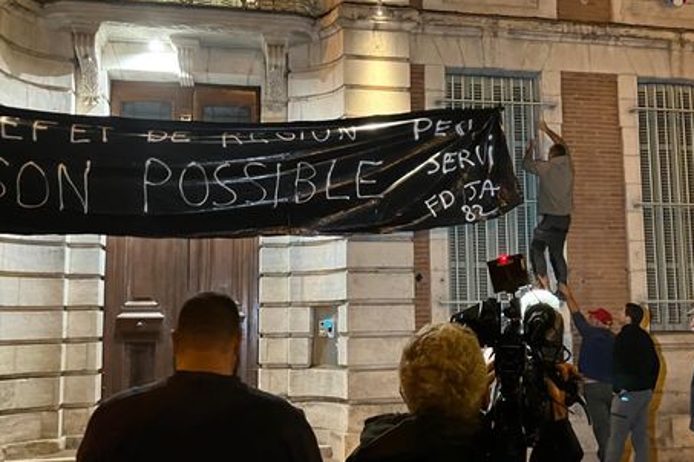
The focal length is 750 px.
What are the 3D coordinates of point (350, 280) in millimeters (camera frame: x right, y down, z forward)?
(38, 583, 8835)

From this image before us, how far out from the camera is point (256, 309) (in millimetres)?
9655

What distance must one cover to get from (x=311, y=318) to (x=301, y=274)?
57cm

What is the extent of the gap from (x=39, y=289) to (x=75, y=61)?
9.18 ft

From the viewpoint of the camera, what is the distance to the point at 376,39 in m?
9.19

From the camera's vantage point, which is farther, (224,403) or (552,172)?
(552,172)

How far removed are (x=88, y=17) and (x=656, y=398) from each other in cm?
844

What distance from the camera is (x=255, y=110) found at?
10152 millimetres

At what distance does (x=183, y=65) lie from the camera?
31.3 feet

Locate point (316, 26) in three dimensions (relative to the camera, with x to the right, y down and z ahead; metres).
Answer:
(-0.39, -2.59, 9.53)

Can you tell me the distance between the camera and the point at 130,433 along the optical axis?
2.44 metres

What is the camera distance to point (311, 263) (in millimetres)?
9349

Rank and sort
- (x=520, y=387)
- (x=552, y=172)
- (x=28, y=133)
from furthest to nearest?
(x=552, y=172)
(x=28, y=133)
(x=520, y=387)

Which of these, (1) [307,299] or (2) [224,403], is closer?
(2) [224,403]

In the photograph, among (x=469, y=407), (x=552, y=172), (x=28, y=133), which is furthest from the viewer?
(x=552, y=172)

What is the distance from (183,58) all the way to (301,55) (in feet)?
4.85

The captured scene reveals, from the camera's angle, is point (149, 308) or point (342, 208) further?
point (149, 308)

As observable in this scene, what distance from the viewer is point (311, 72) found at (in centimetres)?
963

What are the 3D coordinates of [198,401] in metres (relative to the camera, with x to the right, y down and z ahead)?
(-0.48, 0.55, 2.48)

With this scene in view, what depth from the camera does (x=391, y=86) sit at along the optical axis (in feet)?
30.0

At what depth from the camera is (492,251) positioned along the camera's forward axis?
9.81 meters

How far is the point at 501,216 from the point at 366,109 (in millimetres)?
2069

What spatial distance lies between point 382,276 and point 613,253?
3304mm
